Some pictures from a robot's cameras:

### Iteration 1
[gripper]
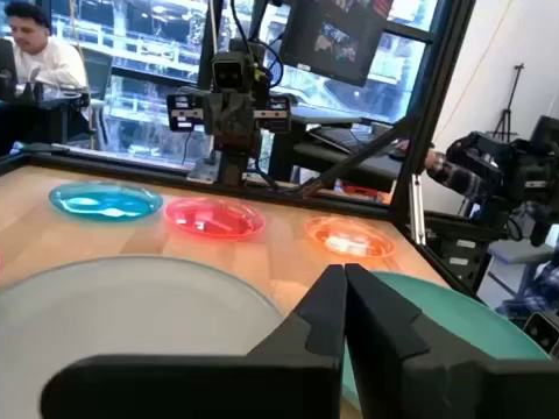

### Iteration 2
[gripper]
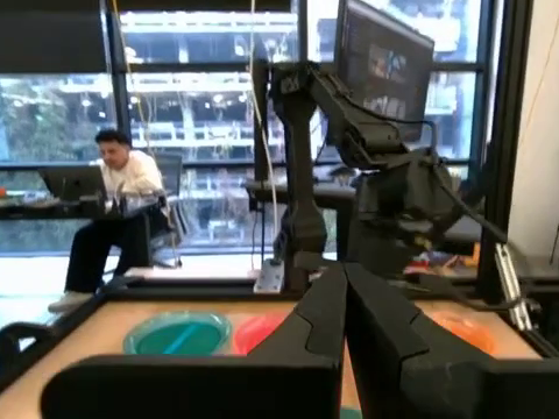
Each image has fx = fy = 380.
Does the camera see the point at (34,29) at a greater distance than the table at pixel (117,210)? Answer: Yes
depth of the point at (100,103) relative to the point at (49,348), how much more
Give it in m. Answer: 2.606 m, approximately.
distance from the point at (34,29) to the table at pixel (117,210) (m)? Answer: roughly 1.957 m
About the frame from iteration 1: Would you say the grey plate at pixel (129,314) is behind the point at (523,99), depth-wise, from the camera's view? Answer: No
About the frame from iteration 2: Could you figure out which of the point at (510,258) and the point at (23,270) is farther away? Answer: The point at (23,270) is further away.
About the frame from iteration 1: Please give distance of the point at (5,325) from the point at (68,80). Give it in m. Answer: approx 2.406 m
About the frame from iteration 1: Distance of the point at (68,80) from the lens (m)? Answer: I'd estimate 2.330 m.
